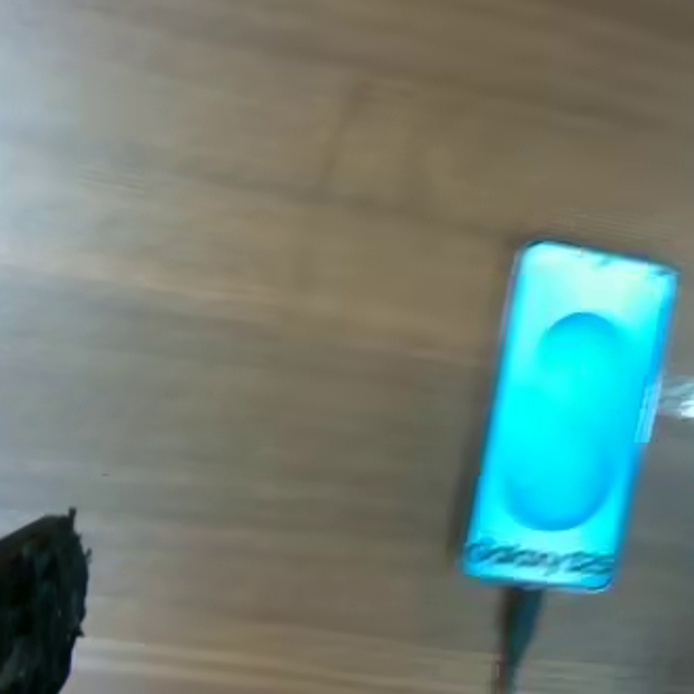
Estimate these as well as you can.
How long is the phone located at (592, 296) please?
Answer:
about 14.4 centimetres
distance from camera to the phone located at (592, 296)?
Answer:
about 28.4 centimetres
